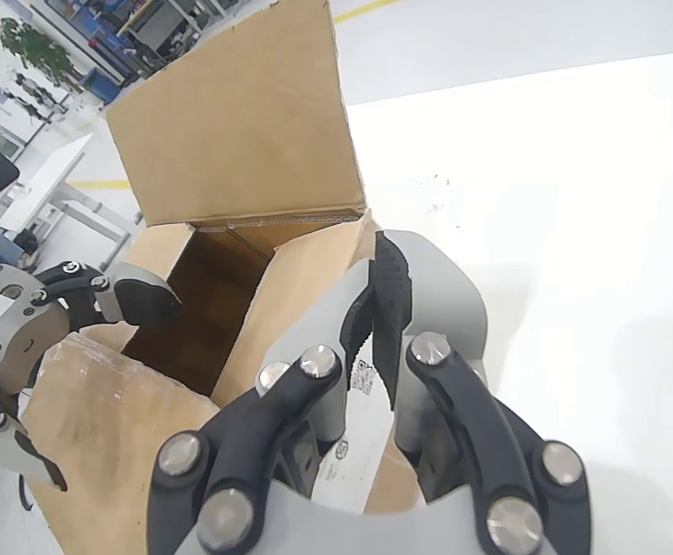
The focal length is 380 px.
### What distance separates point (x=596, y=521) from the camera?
approximately 7.9 inches

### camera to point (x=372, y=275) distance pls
approximately 4.6 inches

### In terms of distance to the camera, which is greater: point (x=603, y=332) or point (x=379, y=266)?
point (x=603, y=332)

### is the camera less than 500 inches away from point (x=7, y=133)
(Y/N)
Y

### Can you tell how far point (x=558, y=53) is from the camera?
approximately 48.9 inches

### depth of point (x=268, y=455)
approximately 2.8 inches

